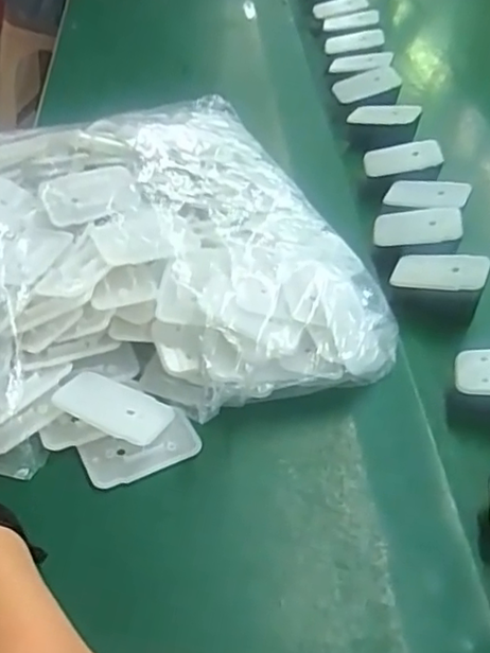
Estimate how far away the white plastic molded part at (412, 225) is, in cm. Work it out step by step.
Endpoints: (373, 231), (462, 223)
True size ≈ 7.2 cm
Apparent size = √((462 - 373)² + (231 - 223)²) = 89 px
Focal length ≈ 680 px
Depth = focal length · true size / apparent size = 680 · 7.2 / 89 = 55.0 cm
